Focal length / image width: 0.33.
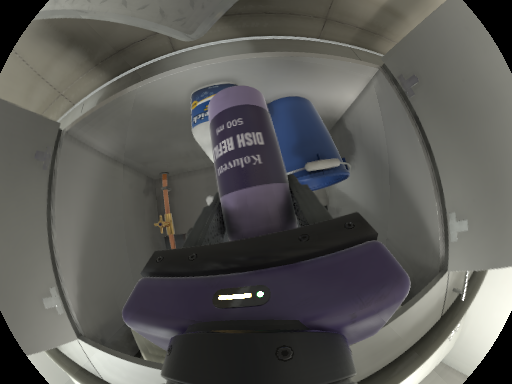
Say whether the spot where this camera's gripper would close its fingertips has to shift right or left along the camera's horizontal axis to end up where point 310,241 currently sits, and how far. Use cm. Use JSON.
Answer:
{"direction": "right", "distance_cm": 2.1}

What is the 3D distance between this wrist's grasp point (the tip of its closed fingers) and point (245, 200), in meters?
0.06

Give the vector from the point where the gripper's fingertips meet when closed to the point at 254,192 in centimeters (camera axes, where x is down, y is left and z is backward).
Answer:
(0.0, 0.2, 5.8)

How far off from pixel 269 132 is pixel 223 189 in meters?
0.07

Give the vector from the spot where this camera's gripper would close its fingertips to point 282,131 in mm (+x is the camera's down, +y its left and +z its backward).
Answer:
(-135, -58, -173)

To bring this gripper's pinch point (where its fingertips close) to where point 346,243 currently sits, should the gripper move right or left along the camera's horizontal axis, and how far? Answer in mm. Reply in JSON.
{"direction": "right", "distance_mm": 33}

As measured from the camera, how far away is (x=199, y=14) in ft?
0.41

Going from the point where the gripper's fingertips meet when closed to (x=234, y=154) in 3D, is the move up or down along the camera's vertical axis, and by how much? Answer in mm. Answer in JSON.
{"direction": "up", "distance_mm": 30}

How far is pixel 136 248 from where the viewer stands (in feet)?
1.60

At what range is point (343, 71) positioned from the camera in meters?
0.29

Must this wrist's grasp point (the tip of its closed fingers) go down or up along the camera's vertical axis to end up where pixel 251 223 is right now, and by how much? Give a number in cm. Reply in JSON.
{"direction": "down", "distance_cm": 2.3}

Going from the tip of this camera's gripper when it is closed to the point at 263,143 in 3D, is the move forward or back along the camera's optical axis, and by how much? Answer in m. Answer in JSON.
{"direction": "back", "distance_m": 0.048}

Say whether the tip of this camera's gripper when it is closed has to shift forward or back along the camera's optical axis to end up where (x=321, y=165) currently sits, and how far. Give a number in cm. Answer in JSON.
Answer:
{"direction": "forward", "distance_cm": 11.4}

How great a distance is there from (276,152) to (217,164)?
53 mm

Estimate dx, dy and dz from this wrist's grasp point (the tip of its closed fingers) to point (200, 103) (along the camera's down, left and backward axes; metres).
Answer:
(-0.165, 0.104, -0.090)

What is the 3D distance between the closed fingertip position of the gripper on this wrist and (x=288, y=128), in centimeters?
23.0

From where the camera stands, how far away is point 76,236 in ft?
0.78

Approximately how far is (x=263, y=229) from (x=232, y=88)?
134 millimetres

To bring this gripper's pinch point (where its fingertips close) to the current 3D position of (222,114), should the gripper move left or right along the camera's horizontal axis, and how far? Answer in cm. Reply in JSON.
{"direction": "left", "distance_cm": 3.2}

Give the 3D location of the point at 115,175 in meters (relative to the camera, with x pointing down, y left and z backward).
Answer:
(-0.057, 0.482, -0.442)
